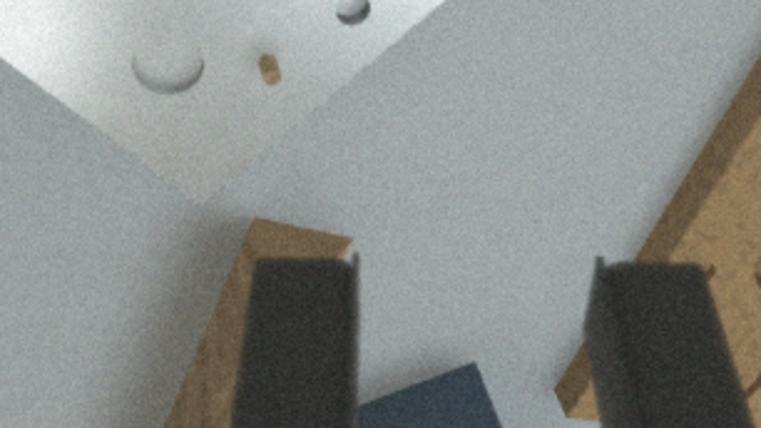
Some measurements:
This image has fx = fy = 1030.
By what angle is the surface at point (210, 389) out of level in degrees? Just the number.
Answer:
90
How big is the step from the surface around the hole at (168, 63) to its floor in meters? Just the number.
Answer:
0.003
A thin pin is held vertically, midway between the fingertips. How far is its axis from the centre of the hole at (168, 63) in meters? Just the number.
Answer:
0.062
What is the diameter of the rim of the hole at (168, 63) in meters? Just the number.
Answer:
0.018
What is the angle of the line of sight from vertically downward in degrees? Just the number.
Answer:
39
